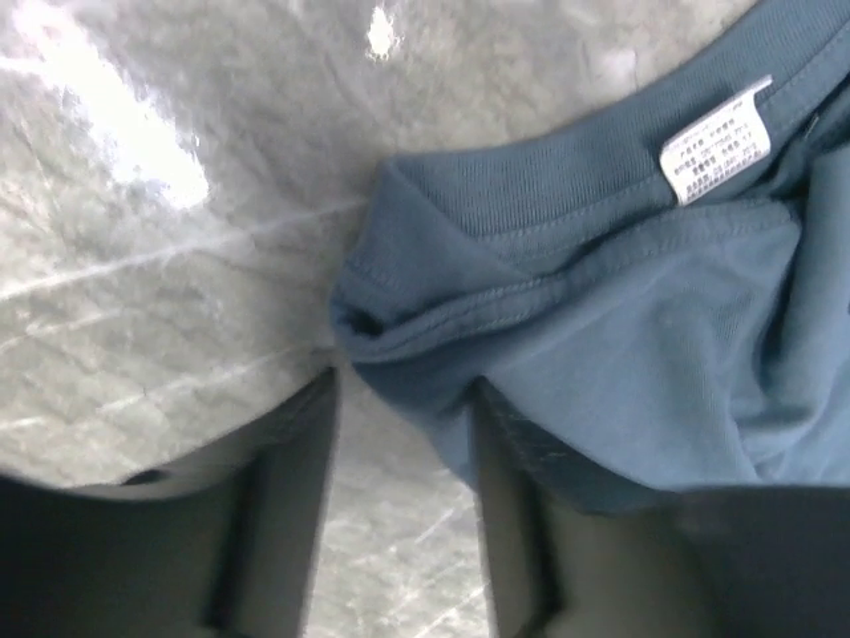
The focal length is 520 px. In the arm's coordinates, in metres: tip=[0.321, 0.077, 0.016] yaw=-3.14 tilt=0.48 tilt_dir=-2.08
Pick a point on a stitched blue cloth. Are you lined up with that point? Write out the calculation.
Stitched blue cloth: at (671, 338)
Going straight down, the gripper lands at: (402, 384)
Error right in the picture ≈ 0.078 m
Error up in the picture ≈ 0.011 m
Picture right, in the arm's axes = (cos(yaw), sin(yaw)) = (cos(-3.14), sin(-3.14)) = (-1.000, -0.002)
Picture up, in the arm's axes = (-sin(yaw), cos(yaw)) = (0.002, -1.000)
Move = error right × picture right + error up × picture up = 0.078 × (-1.000, -0.002) + 0.011 × (0.002, -1.000) = (-0.078, -0.011) m
Target = tip + move = (0.321, 0.077) + (-0.078, -0.011) = (0.243, 0.066) m
Distance to move = √((-0.078)² + (-0.011)²) = 0.079 m
Lined up (within 0.02 m)? 0.079 ≥ 0.02, so no
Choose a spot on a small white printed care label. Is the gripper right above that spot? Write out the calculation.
Small white printed care label: at (727, 140)
Going straight down, the gripper lands at: (402, 384)
Error right in the picture ≈ 0.084 m
Error up in the picture ≈ 0.066 m
Picture right, in the arm's axes = (cos(yaw), sin(yaw)) = (cos(-3.14), sin(-3.14)) = (-1.000, -0.002)
Picture up, in the arm's axes = (-sin(yaw), cos(yaw)) = (0.002, -1.000)
Move = error right × picture right + error up × picture up = 0.084 × (-1.000, -0.002) + 0.066 × (0.002, -1.000) = (-0.084, -0.066) m
Target = tip + move = (0.321, 0.077) + (-0.084, -0.066) = (0.237, 0.011) m
Distance to move = √((-0.084)² + (-0.066)²) = 0.107 m
Lined up (within 0.02 m)? 0.107 ≥ 0.02, so no
